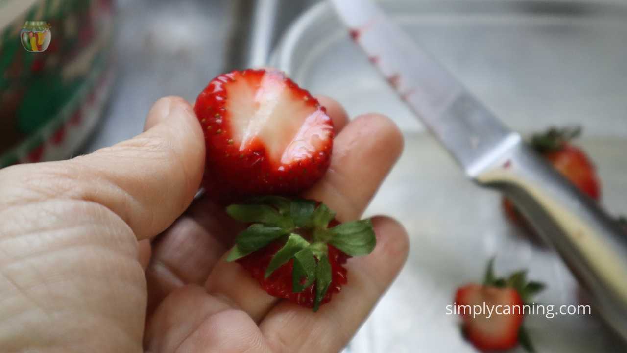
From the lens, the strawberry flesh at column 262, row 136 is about 8.7 in away.
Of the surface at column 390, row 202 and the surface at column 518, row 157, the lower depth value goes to the surface at column 518, row 157.
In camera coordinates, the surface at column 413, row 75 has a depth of 11.5 in.
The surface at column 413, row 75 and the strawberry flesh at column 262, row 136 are 3.5 in apart.
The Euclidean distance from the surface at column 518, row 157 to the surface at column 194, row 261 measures 4.2 in.
